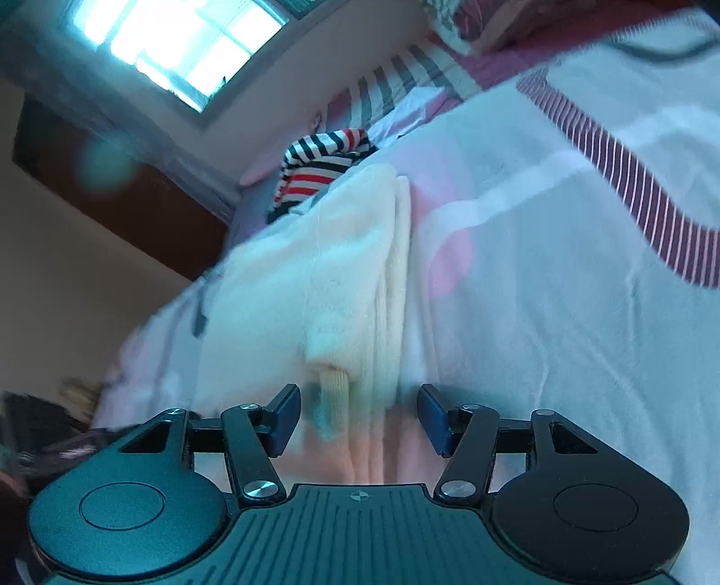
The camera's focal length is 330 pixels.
Question: What is the distance between the camera and the small cuff? Report lengths in cm. A rough figure will do. Just the number. (Use "skip" if it's out of view.)
Answer: 14

